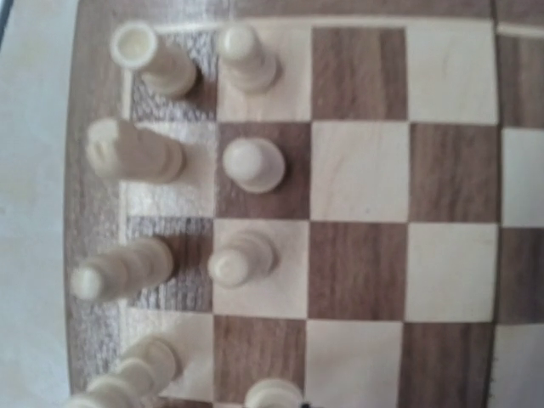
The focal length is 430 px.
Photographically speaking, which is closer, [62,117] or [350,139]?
[350,139]

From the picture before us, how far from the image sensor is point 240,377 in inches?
5.29

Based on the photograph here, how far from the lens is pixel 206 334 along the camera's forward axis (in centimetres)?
13.6

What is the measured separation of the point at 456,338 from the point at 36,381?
17.2cm

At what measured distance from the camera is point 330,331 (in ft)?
0.428

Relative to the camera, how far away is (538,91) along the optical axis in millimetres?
122

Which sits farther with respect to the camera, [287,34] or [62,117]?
[62,117]

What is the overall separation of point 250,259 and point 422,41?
85mm

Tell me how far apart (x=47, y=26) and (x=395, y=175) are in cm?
15.7

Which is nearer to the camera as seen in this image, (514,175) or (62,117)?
(514,175)

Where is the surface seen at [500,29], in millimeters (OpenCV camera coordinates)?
(74, -56, 123)

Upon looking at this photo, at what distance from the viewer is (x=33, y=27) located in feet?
0.560

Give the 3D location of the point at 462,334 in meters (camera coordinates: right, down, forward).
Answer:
(0.060, 0.040, 0.125)

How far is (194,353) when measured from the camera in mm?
136

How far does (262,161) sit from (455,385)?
0.093m

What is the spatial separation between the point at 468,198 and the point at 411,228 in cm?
2.0

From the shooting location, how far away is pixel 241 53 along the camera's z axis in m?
0.108

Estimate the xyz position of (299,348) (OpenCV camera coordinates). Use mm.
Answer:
(10, 45, 132)

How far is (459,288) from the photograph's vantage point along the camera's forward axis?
125 mm

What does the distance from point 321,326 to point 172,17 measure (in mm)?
112

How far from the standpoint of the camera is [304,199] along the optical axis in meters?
0.131
